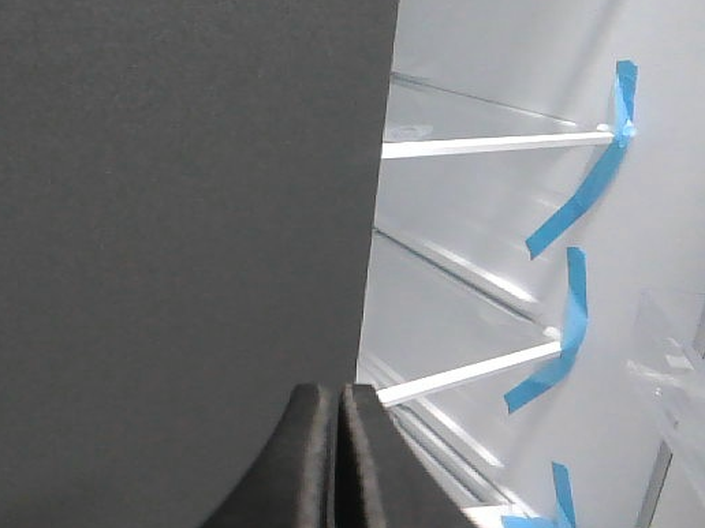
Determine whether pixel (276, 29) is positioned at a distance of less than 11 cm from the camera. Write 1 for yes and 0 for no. 0
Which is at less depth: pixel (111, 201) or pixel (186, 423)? pixel (111, 201)
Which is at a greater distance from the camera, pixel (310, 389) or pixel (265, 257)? pixel (265, 257)
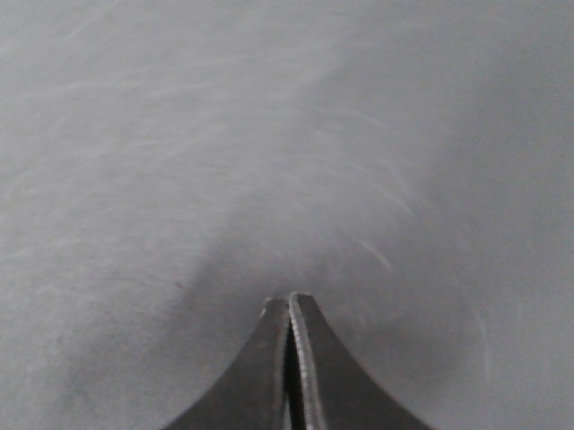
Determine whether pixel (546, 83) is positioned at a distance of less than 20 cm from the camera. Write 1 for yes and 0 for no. 1
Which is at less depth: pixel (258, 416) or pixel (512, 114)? pixel (258, 416)
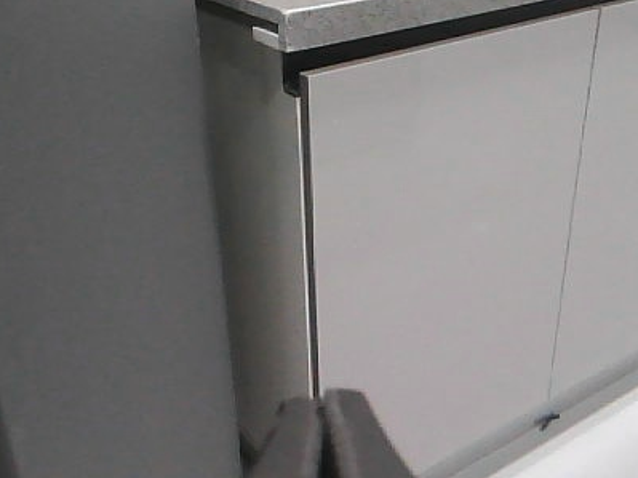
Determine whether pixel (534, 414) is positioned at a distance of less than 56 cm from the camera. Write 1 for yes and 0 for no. 0
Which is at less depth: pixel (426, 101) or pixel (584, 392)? pixel (426, 101)
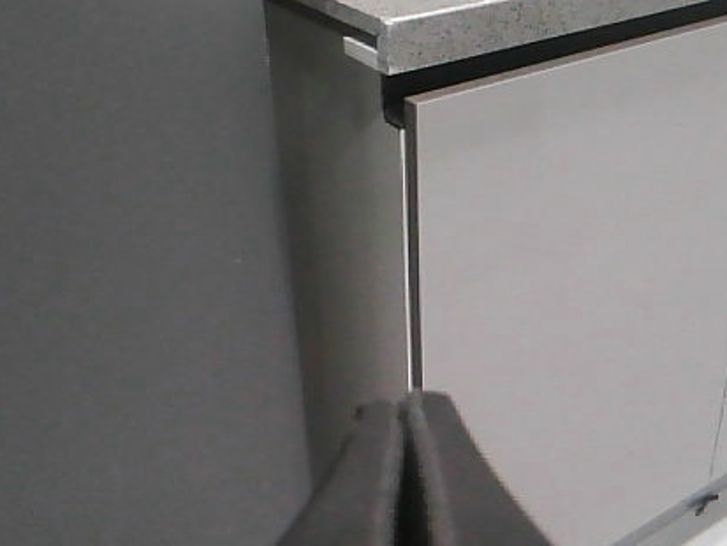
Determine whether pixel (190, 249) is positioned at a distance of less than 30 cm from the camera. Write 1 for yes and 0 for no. 0
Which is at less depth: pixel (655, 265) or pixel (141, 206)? pixel (141, 206)
